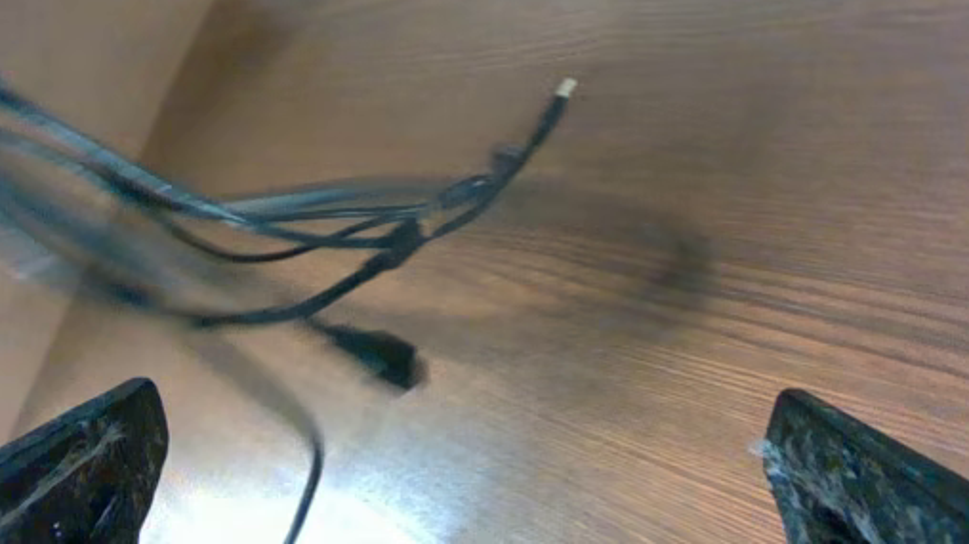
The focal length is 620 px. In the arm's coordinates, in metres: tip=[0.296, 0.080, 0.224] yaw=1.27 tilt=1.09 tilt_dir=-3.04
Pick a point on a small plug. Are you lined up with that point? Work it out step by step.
Small plug: pixel (386, 354)
Going straight down, the gripper lands at: (817, 508)
Error right in the image ≈ -0.261 m
Error up in the image ≈ 0.110 m
Image right, in the arm's axes = (cos(yaw), sin(yaw)) = (cos(1.27), sin(1.27)) = (0.296, 0.955)
Image up, in the arm's axes = (-sin(yaw), cos(yaw)) = (-0.955, 0.296)
Move = error right × image right + error up × image up = -0.261 × (0.296, 0.955) + 0.110 × (-0.955, 0.296) = (-0.182, -0.217) m
New position = tip + move = (0.296, 0.080) + (-0.182, -0.217) = (0.114, -0.137) m
Distance to move = √((-0.182)² + (-0.217)²) = 0.283 m
Lined up (within 0.02 m)? 0.283 ≥ 0.02, so no
